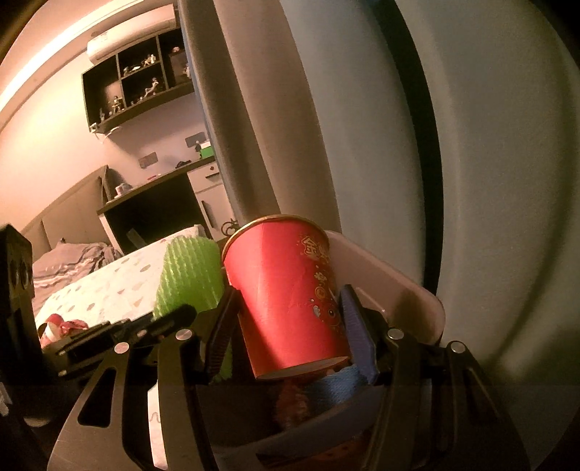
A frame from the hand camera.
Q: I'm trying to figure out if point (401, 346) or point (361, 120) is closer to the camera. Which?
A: point (401, 346)
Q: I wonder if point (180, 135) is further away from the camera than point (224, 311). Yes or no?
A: Yes
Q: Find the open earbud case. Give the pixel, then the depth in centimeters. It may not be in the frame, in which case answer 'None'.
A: None
